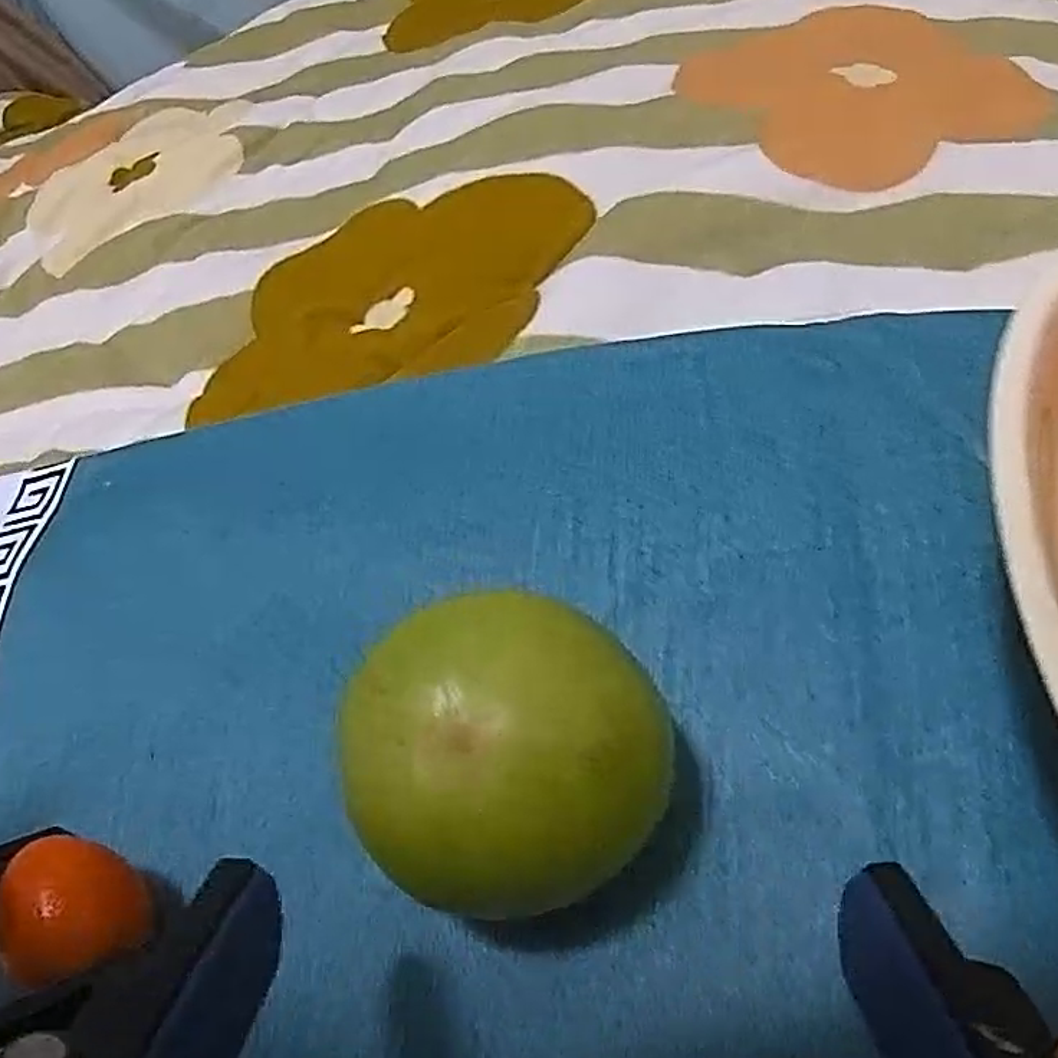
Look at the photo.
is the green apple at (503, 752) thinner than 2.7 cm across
no

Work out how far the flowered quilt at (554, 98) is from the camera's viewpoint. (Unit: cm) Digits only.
60.7

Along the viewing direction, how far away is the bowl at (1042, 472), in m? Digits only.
0.136

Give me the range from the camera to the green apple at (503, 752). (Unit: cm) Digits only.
11.7

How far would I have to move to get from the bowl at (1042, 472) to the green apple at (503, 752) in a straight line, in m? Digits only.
0.105

